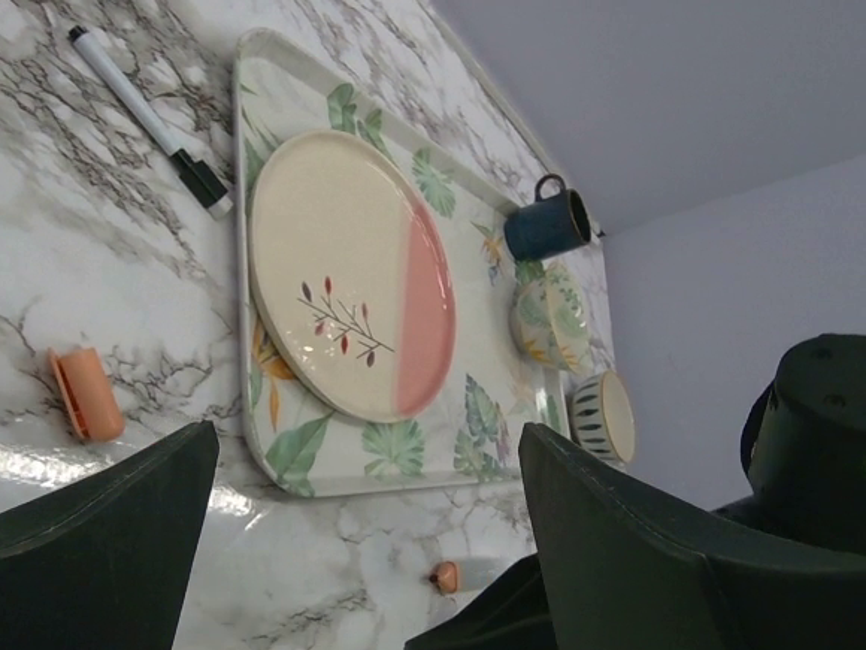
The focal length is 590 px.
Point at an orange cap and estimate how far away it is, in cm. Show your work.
Location: (87, 396)
Edges: (71, 353), (104, 439)
Span in the image = √((104 − 71)² + (439 − 353)²) = 92 px
Real span ≈ 3.9 cm
Depth = focal length × real span ÷ span in the image = 590 × 3.9 ÷ 92 = 25.0 cm
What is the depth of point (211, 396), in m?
0.313
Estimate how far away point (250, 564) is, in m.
0.311
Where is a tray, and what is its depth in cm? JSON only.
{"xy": [317, 452], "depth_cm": 36.1}
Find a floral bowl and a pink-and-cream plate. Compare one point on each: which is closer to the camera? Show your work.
Floral bowl: pixel (539, 305), depth ≈ 57.1 cm
Pink-and-cream plate: pixel (353, 295), depth ≈ 40.4 cm
Comparison: 40.4 < 57.1
Closer: pink-and-cream plate
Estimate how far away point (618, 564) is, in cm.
8.7
